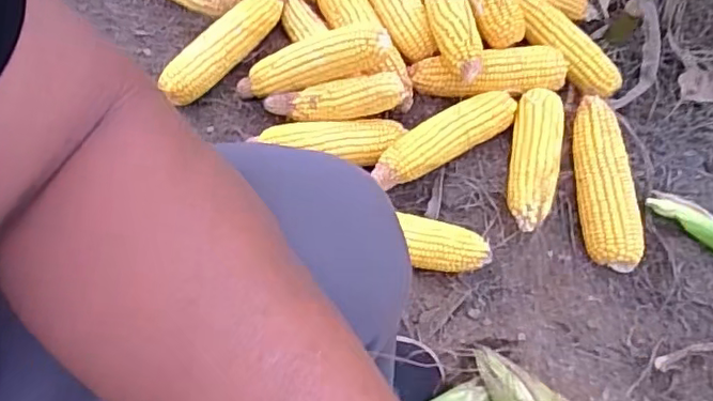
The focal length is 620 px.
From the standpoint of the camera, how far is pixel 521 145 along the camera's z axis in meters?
0.77

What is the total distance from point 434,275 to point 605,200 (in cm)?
21.5

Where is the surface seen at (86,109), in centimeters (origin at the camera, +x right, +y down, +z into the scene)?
(-9.6, -3.2, 21.7)

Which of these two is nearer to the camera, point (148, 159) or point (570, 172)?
point (148, 159)

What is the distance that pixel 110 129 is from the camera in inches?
8.71

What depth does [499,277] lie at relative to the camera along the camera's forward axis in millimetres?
731

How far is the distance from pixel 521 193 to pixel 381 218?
1.507ft

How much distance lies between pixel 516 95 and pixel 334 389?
66.6cm

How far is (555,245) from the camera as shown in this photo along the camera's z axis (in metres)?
0.75

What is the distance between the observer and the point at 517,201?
29.00 inches

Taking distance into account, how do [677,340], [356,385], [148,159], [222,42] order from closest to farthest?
1. [356,385]
2. [148,159]
3. [677,340]
4. [222,42]

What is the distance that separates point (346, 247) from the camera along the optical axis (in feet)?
1.05

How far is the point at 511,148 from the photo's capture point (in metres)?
0.78

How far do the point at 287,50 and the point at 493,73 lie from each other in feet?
0.86

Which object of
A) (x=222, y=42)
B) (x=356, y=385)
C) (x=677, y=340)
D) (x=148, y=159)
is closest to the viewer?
(x=356, y=385)

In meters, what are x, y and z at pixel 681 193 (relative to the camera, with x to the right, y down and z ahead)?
(0.394, -0.010, 0.779)

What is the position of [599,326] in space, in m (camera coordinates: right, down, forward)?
(0.267, 0.139, 0.709)

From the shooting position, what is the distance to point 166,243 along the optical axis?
21.3 centimetres

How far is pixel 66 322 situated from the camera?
0.22 metres

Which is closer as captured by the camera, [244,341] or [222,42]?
[244,341]

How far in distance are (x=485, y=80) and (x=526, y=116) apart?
0.07m

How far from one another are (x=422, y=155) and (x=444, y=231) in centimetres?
9.5

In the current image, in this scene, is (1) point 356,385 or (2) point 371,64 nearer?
(1) point 356,385
